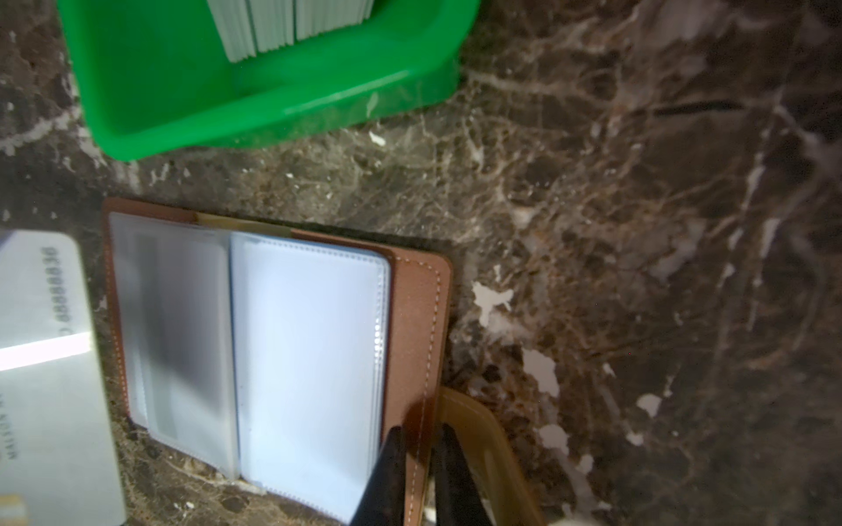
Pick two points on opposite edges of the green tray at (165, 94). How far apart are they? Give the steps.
Actual size ≈ 9.1 cm
Opposite edges: (76, 80), (458, 80)
Apparent size = 458 − 76 = 382 px
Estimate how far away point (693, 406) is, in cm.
7.8
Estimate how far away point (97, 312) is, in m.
0.152
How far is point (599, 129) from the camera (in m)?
0.075
